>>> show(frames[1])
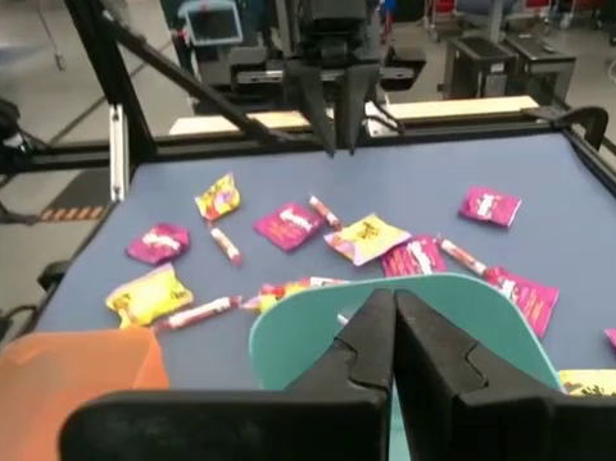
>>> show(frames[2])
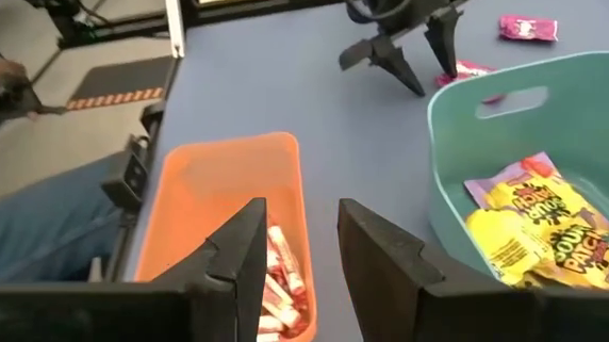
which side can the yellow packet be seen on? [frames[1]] Left
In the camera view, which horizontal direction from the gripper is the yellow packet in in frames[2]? Right
